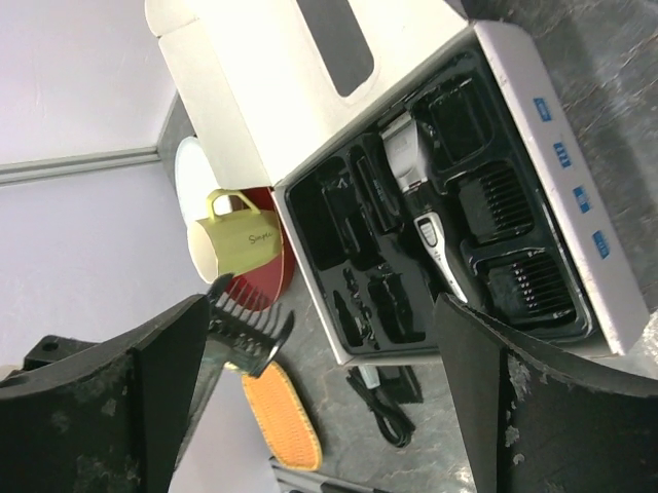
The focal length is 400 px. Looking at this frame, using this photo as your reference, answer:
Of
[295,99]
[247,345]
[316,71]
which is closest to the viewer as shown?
[247,345]

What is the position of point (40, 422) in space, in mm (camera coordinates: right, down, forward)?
(-44, 27, 61)

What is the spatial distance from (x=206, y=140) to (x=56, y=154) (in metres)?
0.547

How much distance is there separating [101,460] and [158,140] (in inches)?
34.99

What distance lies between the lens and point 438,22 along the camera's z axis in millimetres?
243

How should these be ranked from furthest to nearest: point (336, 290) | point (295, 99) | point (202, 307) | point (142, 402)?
point (336, 290)
point (295, 99)
point (202, 307)
point (142, 402)

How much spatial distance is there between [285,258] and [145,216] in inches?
19.02

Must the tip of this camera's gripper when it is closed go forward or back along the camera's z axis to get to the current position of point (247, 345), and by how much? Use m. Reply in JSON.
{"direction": "forward", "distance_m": 0.061}

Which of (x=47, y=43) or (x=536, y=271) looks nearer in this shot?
(x=536, y=271)

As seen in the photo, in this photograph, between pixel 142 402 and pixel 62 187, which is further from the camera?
pixel 62 187

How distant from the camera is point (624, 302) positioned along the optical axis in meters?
0.233

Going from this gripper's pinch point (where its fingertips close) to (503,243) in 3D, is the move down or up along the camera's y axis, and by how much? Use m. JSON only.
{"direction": "up", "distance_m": 0.023}

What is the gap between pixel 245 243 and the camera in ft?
1.619

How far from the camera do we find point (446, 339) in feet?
0.446

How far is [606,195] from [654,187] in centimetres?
2.5

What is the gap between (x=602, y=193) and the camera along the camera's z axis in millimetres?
257

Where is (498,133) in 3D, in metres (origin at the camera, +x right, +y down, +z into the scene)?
(0.105, -0.070, 0.244)

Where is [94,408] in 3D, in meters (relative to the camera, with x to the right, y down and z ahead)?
(-0.044, 0.030, 0.075)

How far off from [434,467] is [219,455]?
51.3cm

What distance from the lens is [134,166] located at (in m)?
0.888

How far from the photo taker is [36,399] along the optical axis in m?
0.061

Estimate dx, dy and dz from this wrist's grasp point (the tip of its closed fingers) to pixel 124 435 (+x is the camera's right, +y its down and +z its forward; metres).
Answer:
(-0.042, 0.020, -0.063)

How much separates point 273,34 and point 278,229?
0.787 feet

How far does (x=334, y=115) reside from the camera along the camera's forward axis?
33.4cm

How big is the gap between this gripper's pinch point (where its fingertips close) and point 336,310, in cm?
27.6

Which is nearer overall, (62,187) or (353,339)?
(353,339)

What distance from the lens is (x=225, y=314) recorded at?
209 millimetres
